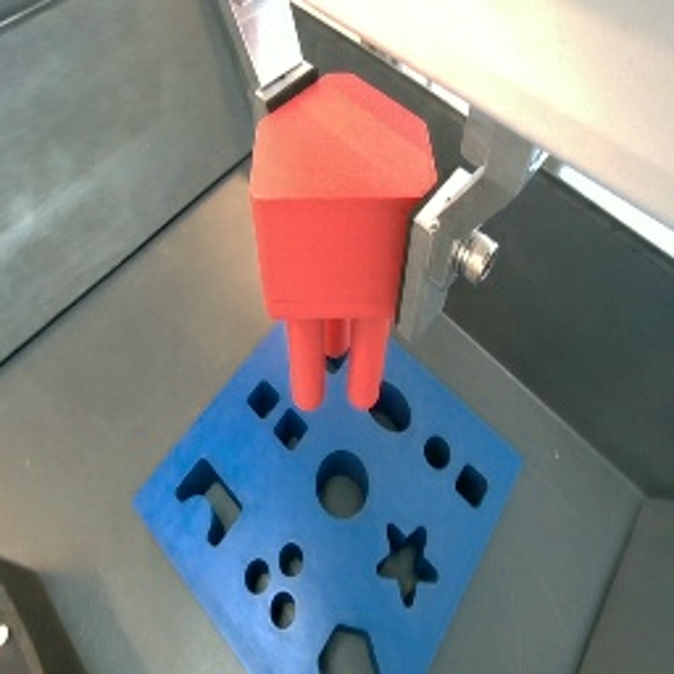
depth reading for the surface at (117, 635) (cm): 33
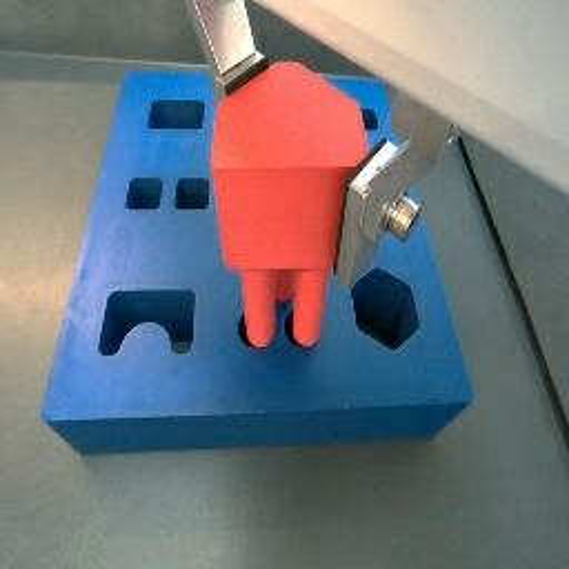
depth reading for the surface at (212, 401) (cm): 18
